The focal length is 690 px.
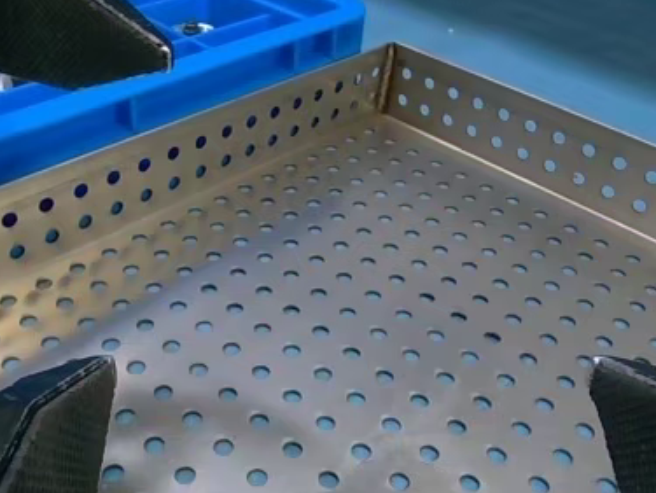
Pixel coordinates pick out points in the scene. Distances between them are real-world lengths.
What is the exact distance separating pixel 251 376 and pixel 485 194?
0.511ft

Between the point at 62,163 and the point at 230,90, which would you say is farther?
the point at 230,90

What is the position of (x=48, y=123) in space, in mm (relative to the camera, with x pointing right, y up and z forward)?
(-98, 43, 238)

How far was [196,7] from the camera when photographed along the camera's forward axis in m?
0.412

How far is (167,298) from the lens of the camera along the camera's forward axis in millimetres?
252

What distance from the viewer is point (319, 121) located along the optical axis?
355mm

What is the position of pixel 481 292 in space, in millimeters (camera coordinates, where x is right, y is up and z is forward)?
(59, -18, 269)

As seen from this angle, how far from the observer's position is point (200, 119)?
0.293m

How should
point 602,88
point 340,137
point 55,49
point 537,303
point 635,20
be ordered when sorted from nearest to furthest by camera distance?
point 55,49, point 537,303, point 340,137, point 602,88, point 635,20

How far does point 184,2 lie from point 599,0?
332 millimetres

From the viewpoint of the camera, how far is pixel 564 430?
219mm

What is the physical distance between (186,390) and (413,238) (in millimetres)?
122

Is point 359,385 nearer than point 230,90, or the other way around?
point 359,385

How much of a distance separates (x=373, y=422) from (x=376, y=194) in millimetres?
134

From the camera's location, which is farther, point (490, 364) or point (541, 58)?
point (541, 58)

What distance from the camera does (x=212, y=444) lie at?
20.2 centimetres

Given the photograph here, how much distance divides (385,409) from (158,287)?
0.099 m

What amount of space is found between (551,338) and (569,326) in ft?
0.037

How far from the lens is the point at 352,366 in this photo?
23.2 cm

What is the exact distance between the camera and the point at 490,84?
343 mm

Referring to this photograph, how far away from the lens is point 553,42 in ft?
1.587

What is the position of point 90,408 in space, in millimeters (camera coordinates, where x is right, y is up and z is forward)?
(-31, -21, 87)

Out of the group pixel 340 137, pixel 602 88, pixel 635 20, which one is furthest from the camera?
pixel 635 20
